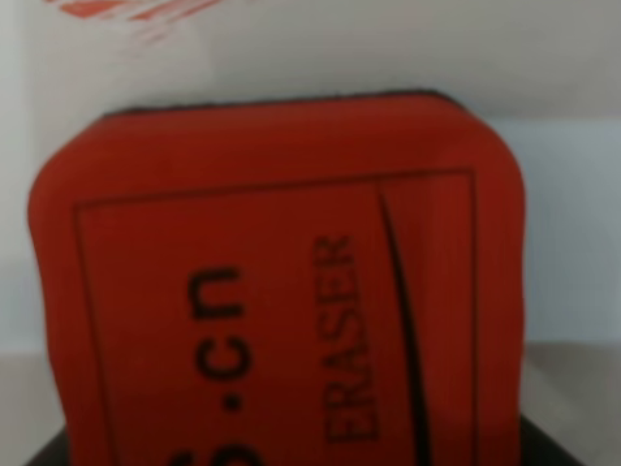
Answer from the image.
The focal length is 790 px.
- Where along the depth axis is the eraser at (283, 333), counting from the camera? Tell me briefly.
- About 8.8 cm.
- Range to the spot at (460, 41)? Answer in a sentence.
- Its depth is about 9.7 cm.
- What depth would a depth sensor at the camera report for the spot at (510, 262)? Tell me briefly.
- 8.9 cm or so.
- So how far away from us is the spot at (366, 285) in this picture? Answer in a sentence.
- It's 8.8 cm away.
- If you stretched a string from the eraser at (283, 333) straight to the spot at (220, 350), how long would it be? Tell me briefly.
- Estimated: 0.7 cm.
